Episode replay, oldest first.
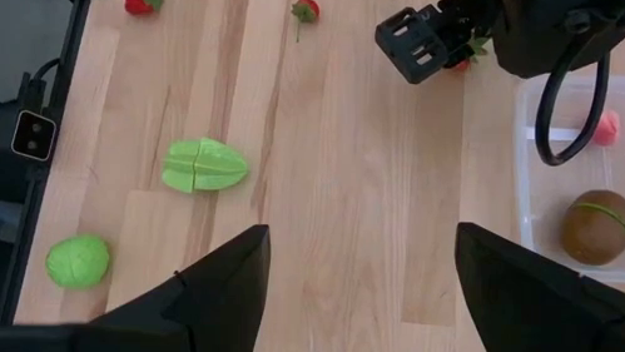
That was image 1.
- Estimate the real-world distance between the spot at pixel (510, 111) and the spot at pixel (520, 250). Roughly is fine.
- 0.35 meters.
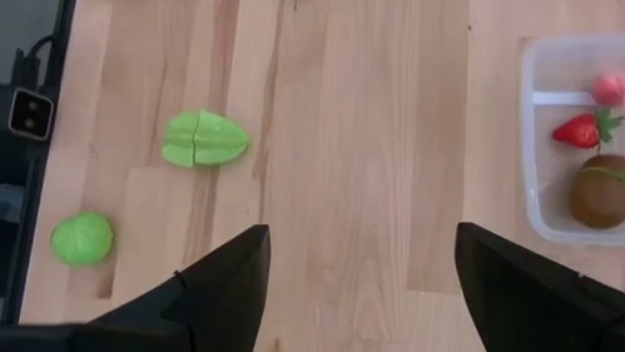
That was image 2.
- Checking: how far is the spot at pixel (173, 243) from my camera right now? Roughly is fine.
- 0.40 meters.
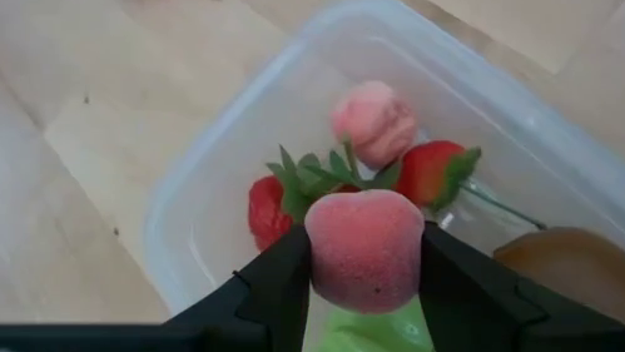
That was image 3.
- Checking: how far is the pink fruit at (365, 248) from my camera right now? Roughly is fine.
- 0.09 meters.
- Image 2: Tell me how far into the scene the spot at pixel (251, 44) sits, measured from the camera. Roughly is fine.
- 0.41 meters.
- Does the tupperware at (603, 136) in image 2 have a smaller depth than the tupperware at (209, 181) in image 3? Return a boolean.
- False
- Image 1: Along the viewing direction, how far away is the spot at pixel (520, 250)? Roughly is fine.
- 0.09 meters.
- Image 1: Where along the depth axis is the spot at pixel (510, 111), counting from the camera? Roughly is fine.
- 0.39 meters.
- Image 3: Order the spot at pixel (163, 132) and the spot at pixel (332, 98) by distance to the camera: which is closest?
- The spot at pixel (332, 98).
